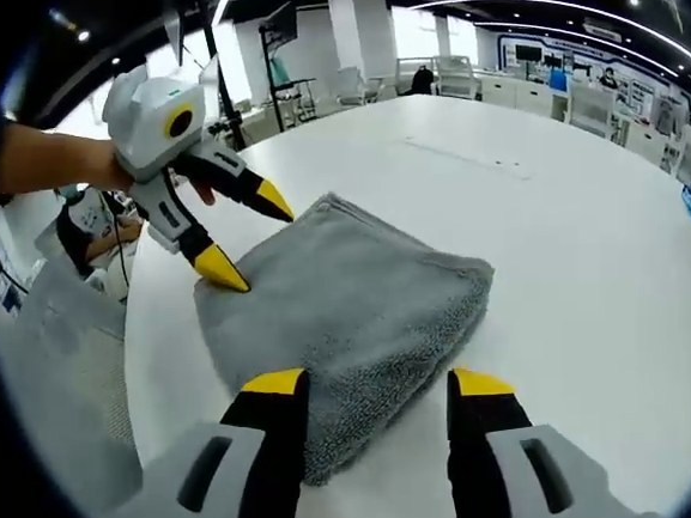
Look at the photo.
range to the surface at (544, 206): 23.8 cm
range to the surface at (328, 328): 14.8 cm
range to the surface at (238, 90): 339.4 cm
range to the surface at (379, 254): 18.4 cm
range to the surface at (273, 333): 15.3 cm
